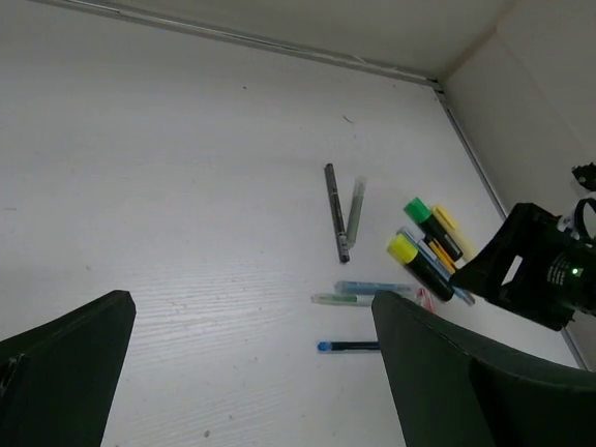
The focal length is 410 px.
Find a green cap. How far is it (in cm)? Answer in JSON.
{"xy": [417, 211], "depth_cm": 56.8}
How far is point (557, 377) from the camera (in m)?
0.07
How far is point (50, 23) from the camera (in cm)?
44.9
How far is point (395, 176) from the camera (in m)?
0.60
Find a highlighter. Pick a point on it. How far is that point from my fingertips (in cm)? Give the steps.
Where the fingertips would meet: at (251, 298), depth ≈ 14.9 cm
Highlighter: at (399, 248), depth ≈ 52.4 cm
Forward = object depth - fingertip depth = 52.4 - 14.9 = 37.5 cm
Right of the fingertips ≈ 17.7 cm
Down from the fingertips ≈ -2.3 cm
Straight-line distance = √(forward² + right² + down²) = √(37.5² + 17.7² + (-2.3)²) = 41.5 cm
